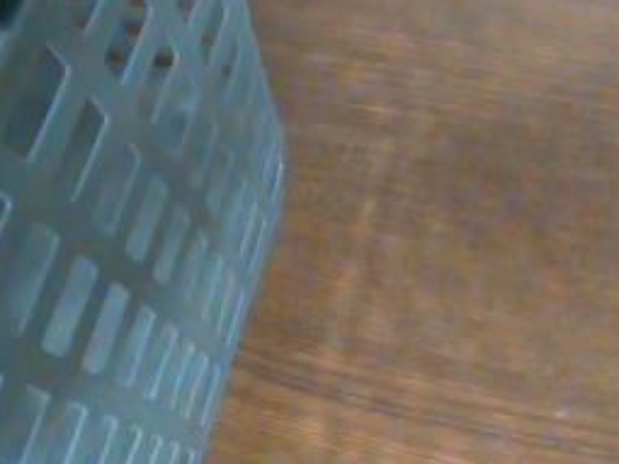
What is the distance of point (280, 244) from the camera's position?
43.5 centimetres

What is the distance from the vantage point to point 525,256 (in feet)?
1.299

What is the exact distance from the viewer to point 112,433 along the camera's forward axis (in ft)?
0.900

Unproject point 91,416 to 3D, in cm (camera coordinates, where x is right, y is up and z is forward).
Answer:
(-6.6, -5.7, 25.4)

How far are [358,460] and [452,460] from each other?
45mm

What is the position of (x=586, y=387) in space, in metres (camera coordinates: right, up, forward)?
(0.132, -0.074, 0.362)

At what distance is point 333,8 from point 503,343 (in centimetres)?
23.7

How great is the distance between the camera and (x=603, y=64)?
1.410ft

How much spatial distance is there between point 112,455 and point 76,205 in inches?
3.93

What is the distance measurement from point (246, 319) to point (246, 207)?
2.80 inches

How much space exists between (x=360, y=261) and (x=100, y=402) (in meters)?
0.187

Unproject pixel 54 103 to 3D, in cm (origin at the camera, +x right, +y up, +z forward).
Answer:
(-6.1, 3.1, 20.3)

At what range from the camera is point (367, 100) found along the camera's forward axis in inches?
18.04

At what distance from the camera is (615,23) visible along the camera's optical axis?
0.438 metres

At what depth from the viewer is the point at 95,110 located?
0.227 meters

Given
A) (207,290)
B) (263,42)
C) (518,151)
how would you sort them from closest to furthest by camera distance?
1. (207,290)
2. (518,151)
3. (263,42)

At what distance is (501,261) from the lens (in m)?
0.399

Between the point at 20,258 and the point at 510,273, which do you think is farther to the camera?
the point at 510,273

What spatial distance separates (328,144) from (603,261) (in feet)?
0.545

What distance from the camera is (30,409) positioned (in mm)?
217

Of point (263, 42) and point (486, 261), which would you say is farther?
point (263, 42)

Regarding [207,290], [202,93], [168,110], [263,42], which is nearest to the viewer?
[168,110]

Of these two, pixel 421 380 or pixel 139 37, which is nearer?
pixel 139 37
